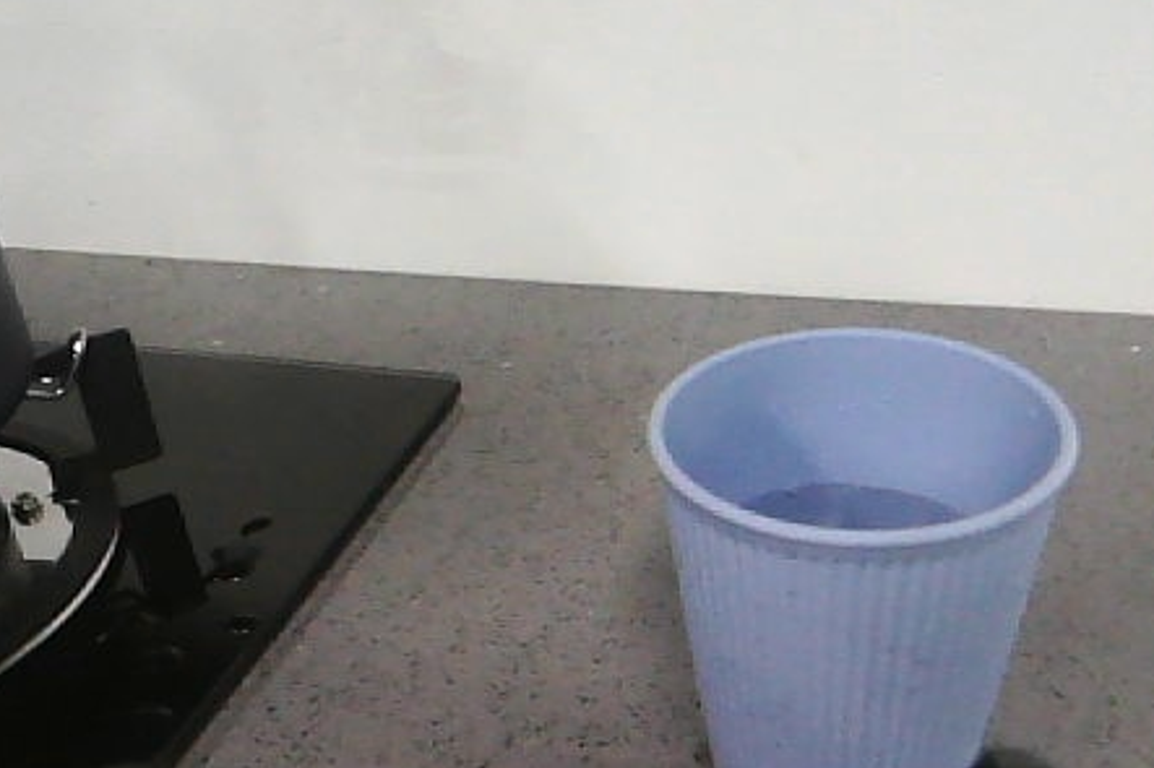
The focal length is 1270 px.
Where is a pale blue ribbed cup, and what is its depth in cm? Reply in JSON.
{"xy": [866, 477], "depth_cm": 30.0}
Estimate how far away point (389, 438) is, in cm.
46.3
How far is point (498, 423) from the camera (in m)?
0.481
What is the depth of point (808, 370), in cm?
29.0
